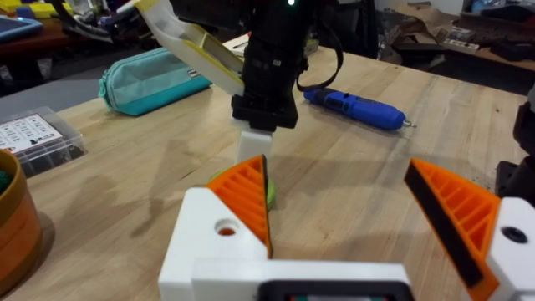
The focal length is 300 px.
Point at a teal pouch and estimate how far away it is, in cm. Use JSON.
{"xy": [150, 79], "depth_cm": 56.8}
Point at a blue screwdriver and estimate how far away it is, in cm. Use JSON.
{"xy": [355, 108], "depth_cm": 57.5}
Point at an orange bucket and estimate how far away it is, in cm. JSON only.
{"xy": [12, 226], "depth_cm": 27.3}
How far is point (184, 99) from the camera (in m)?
0.636
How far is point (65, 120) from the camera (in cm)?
54.2
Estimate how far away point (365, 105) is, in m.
0.567
